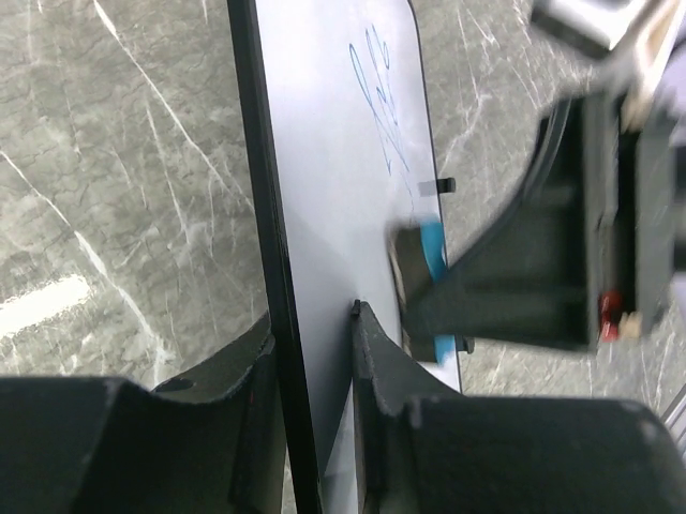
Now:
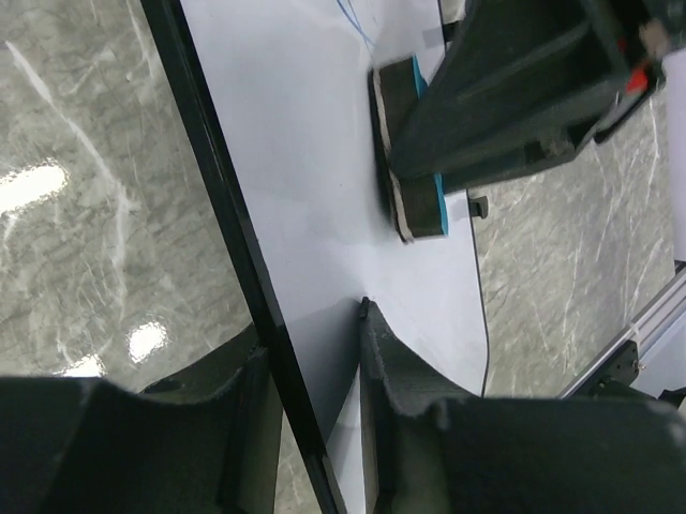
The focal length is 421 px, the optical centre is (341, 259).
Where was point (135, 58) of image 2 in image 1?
[175, 230]
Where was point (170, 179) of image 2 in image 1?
[202, 328]
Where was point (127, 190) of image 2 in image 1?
[164, 342]
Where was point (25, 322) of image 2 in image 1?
hidden
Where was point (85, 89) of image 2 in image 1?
[133, 260]
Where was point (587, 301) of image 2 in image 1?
hidden
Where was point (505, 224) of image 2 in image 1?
hidden
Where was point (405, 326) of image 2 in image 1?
hidden
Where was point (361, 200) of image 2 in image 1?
hidden
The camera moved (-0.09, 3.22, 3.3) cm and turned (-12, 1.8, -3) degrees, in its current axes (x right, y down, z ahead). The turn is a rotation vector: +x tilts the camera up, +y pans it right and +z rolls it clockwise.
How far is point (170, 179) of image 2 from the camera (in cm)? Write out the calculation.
In image 1: (202, 328)
Lens distortion: small
Without the rotation = (202, 328) rotated by (12, -1.8, 3) degrees = (188, 232)
Parallax in y = 232 − 179 = 53 px
Pixels from centre = 232 − 259 = -27 px
Depth = (focal length × move down − pixels from centre × move ahead) / parallax = (421 × 3.22 − (-27) × 3.3) / 53 = (1355.62 − (-89.1)) / 53 = 1444.72 / 53 = 27.3 cm
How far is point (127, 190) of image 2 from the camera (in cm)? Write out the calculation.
In image 1: (164, 342)
Lens distortion: small
Without the rotation = (164, 342) rotated by (12, -1.8, 3) degrees = (150, 244)
Parallax in y = 244 − 190 = 54 px
Pixels from centre = 244 − 259 = -15 px
Depth = (focal length × move down − pixels from centre × move ahead) / parallax = (421 × 3.22 − (-15) × 3.3) / 54 = (1355.62 − (-49.5)) / 54 = 1405.12 / 54 = 26.0 cm
